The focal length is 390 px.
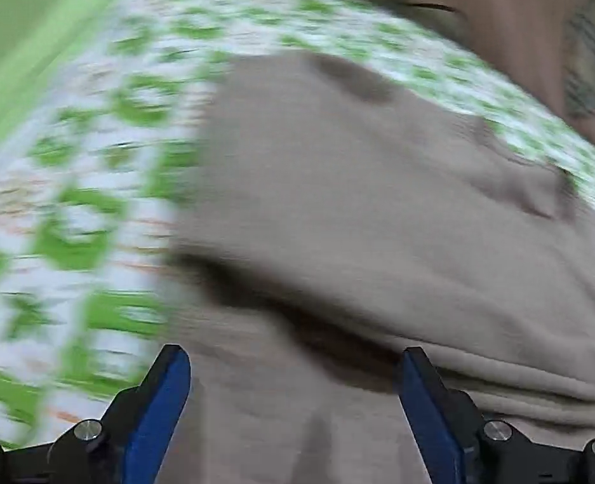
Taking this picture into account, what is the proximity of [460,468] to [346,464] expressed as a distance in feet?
0.254

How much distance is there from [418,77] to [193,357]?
0.322 m

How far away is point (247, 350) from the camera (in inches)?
5.58

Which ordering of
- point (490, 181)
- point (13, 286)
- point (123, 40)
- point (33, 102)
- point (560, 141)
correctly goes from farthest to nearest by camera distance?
point (560, 141), point (490, 181), point (123, 40), point (33, 102), point (13, 286)

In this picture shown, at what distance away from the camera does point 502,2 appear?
340 millimetres

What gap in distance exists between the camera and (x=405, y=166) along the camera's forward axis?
0.212 meters

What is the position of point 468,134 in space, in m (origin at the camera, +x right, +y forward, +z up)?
(0.140, 0.290, 0.088)

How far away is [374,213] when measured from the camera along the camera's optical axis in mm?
179

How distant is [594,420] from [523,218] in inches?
6.22

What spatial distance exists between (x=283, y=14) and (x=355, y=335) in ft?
0.970

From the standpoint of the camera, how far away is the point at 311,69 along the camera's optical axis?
0.228 metres

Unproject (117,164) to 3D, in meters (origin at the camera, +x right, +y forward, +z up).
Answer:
(-0.092, 0.183, 0.040)

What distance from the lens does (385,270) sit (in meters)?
0.159

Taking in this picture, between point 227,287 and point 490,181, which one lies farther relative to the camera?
point 490,181

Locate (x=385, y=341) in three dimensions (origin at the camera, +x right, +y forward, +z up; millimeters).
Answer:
(35, 149, -39)

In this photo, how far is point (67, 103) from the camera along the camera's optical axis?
0.191 meters

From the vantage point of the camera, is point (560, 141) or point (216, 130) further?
point (560, 141)

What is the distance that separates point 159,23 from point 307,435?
11.09 inches

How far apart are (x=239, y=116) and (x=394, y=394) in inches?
5.94

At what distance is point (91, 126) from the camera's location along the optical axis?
189 mm

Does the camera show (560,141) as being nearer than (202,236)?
No

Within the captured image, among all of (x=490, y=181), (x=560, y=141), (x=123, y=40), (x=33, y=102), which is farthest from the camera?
(x=560, y=141)

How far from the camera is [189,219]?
151 mm
